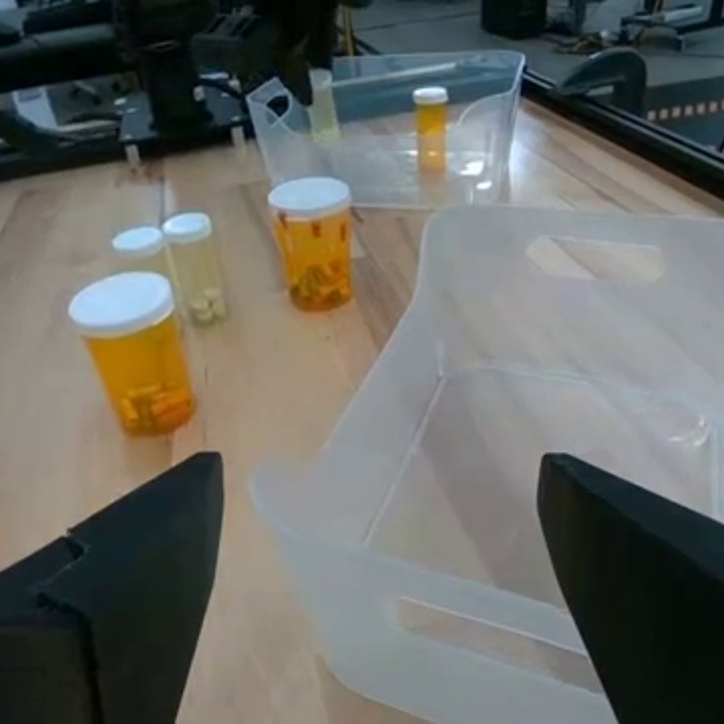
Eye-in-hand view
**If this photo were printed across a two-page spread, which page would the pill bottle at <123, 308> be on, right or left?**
Left

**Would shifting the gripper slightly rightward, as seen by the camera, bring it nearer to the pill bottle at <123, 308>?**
No

